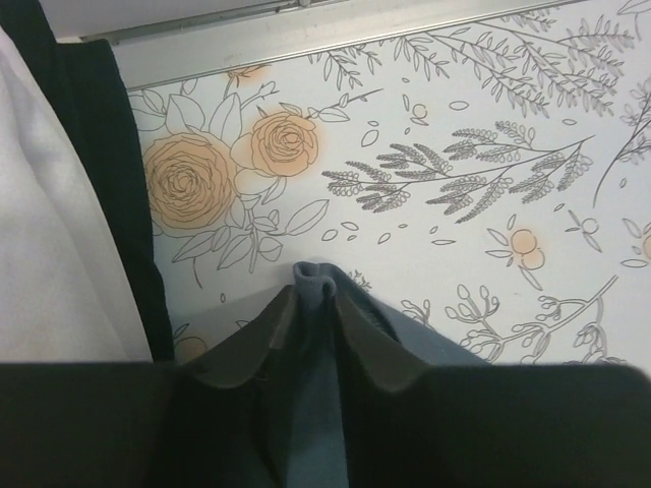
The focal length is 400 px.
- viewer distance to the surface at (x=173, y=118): 6.2 inches.
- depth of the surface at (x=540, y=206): 6.4 inches.
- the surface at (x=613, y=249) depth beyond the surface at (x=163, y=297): 0.9 inches.
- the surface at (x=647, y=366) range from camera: 6.3 inches.
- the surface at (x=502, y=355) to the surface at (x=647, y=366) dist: 2.4 inches.
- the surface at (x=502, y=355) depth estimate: 6.2 inches.
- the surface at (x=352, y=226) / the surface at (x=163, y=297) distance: 2.9 inches.
